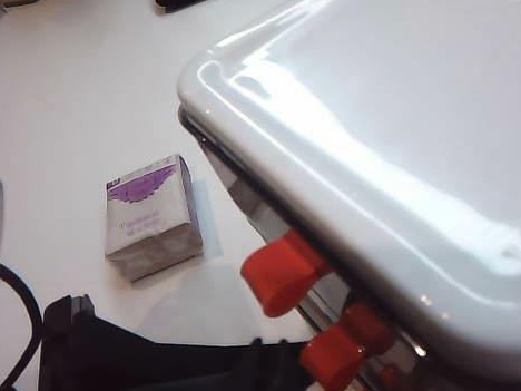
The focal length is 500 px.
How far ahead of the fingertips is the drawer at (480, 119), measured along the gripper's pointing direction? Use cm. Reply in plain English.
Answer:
Looking down the gripper's axis, the fingertips are behind the drawer at (480, 119) by 3.2 centimeters.
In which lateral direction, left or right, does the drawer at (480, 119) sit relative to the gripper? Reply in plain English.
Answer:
To bring the tool in line with the drawer at (480, 119), nudge it right.
